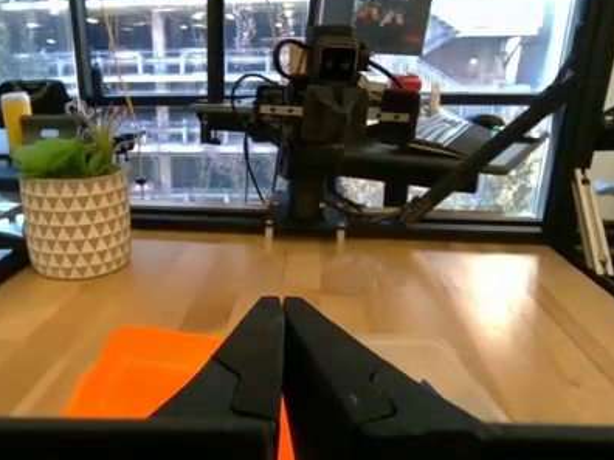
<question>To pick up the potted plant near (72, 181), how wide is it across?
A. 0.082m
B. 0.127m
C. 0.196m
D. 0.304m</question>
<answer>B. 0.127m</answer>
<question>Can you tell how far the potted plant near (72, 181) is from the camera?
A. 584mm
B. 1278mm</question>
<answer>A. 584mm</answer>
